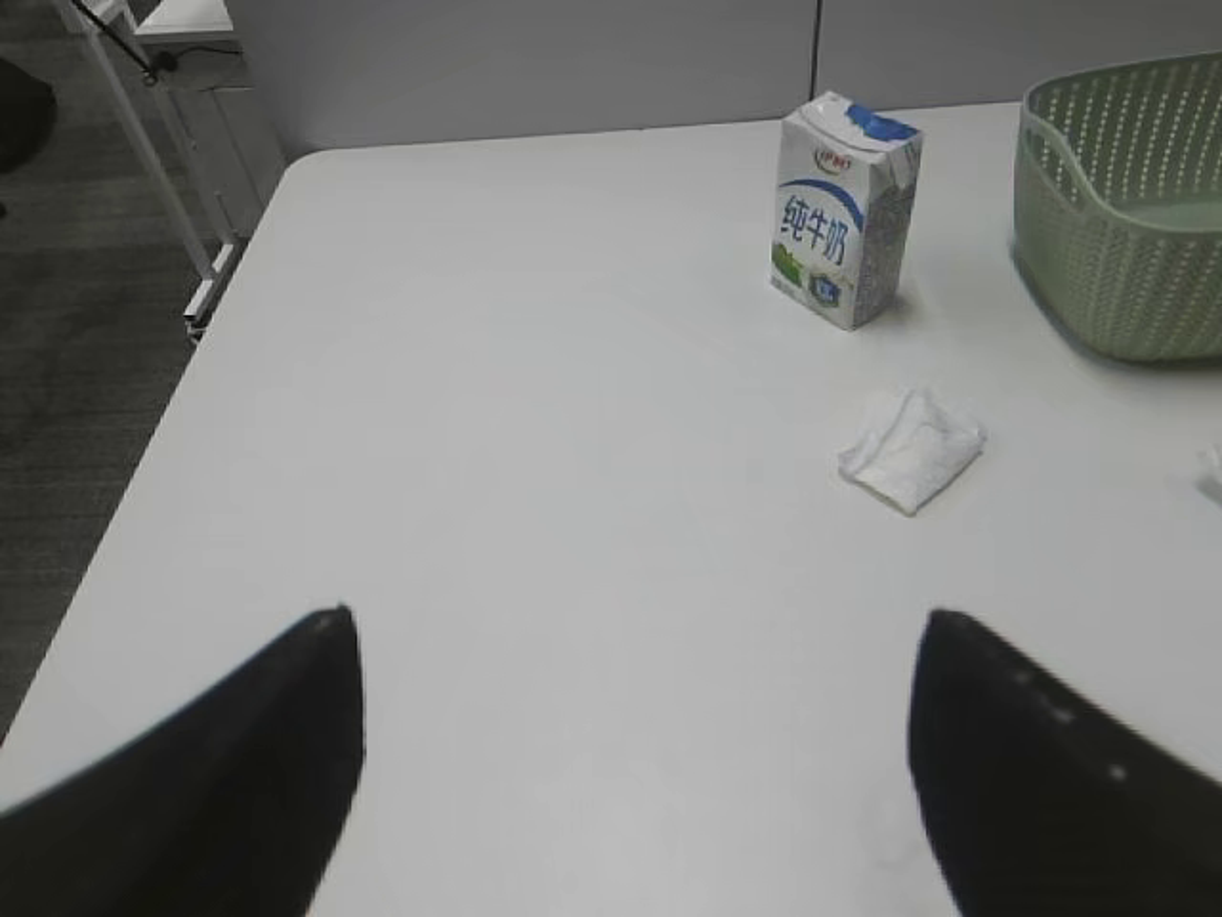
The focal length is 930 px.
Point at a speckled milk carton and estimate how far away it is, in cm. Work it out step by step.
Pixel: (850, 161)
Edge pixels: (777, 200), (907, 221)
Apparent span = √((907 − 777)² + (221 − 200)²) = 132 px
Real span ≈ 6.6 cm
Depth = focal length × real span / apparent span = 930 × 6.6 / 132 = 46.5 cm
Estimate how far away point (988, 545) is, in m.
0.406
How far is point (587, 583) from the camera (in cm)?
40.8
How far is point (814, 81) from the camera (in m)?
0.651
